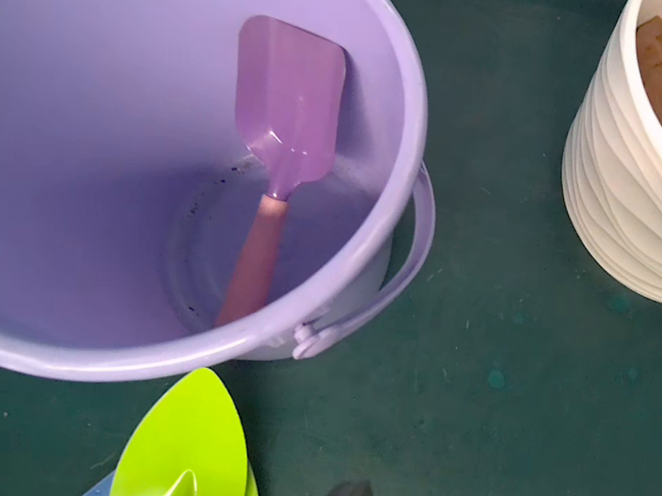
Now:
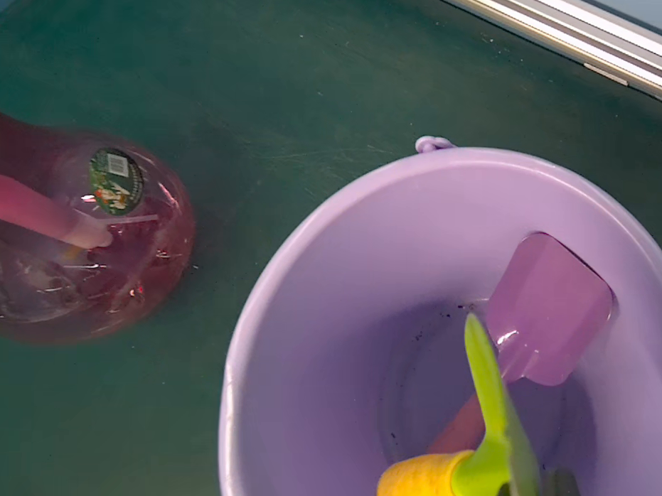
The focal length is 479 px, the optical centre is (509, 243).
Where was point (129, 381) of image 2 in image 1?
out of view
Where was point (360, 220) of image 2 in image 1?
[12, 6]
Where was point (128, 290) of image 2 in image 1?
out of view
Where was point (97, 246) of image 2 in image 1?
out of view
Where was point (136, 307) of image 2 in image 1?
out of view
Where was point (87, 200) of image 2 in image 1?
out of view
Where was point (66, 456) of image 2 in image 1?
out of view
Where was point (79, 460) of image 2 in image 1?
out of view
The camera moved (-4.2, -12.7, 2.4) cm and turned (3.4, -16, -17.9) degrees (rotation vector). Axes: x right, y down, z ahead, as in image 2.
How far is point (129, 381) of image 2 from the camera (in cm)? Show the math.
Match in image 1: out of view, so can't triangulate
Depth by eye ~ 37.3 cm
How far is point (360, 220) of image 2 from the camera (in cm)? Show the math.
Match in image 1: (12, 6)
Lens distortion: small, but non-square pixels can throw off triangulation
Depth by eye ~ 24.6 cm
